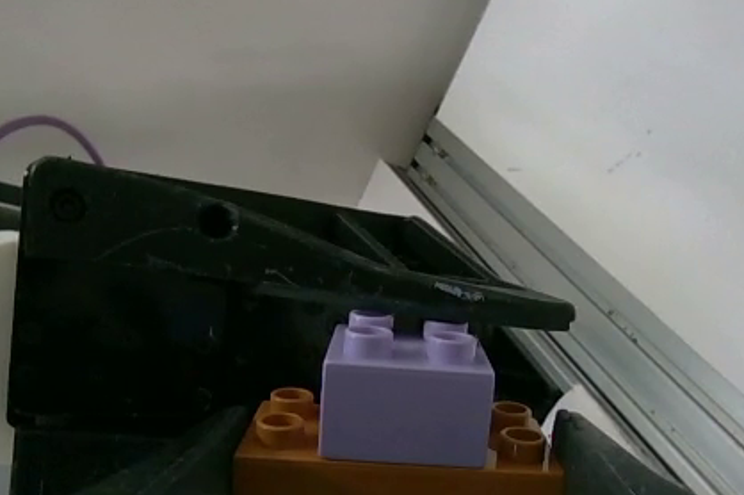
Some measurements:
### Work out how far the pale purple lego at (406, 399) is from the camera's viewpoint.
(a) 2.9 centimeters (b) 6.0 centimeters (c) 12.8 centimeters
c

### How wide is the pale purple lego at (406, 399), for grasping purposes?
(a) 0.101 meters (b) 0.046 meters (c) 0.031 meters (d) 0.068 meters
c

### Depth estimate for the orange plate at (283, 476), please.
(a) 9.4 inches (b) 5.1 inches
b

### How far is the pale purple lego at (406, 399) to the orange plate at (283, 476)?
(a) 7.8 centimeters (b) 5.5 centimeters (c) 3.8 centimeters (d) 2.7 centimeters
d

